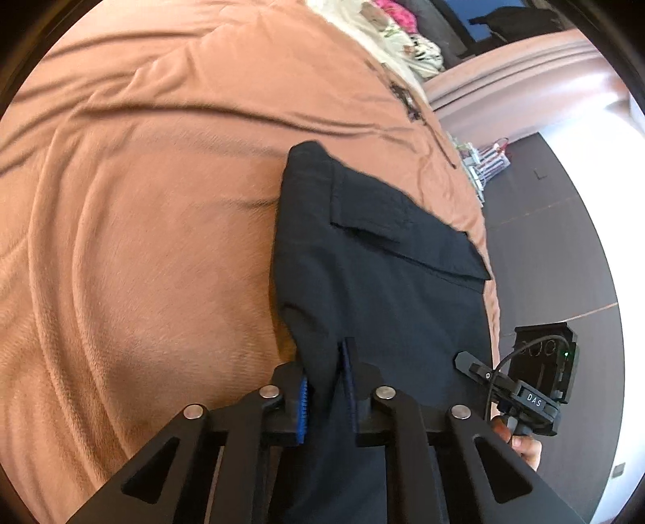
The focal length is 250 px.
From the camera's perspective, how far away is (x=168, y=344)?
103 millimetres

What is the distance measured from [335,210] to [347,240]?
2.2 centimetres

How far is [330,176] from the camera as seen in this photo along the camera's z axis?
0.172 meters

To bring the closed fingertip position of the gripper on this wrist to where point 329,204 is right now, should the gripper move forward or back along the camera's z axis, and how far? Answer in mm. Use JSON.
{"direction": "forward", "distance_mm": 32}

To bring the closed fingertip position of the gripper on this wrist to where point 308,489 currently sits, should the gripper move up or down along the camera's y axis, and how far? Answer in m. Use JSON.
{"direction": "down", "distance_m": 0.084}

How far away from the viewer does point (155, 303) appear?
0.103 m

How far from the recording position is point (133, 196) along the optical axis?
3.99 inches

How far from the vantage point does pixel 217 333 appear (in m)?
0.124

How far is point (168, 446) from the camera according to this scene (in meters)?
0.049

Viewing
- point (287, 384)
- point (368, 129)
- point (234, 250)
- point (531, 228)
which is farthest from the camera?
point (531, 228)

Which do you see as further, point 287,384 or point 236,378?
point 236,378

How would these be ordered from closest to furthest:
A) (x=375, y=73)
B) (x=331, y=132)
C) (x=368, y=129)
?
1. (x=331, y=132)
2. (x=368, y=129)
3. (x=375, y=73)

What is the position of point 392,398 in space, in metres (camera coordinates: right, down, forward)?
(0.023, 0.040, 0.073)

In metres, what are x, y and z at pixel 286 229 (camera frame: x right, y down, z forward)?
(-0.022, -0.028, 0.144)

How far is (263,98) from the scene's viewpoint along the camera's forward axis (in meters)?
0.187

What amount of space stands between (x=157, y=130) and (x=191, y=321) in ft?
0.414

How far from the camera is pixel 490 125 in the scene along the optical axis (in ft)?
3.456

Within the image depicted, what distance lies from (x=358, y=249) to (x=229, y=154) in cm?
11.6

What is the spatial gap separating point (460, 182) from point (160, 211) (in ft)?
2.173

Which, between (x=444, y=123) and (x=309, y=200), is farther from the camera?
(x=444, y=123)

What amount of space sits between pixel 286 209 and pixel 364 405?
119 mm

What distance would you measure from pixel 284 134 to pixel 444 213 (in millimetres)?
326

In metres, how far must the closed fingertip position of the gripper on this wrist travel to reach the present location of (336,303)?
0.024

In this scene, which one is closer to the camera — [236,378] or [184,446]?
[184,446]

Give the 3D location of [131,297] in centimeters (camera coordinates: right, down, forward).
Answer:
(-9.3, 1.0, 9.4)

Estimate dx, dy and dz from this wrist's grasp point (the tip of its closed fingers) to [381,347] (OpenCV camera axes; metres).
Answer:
(0.040, 0.013, 0.029)

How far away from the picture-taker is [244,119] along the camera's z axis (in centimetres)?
16.9
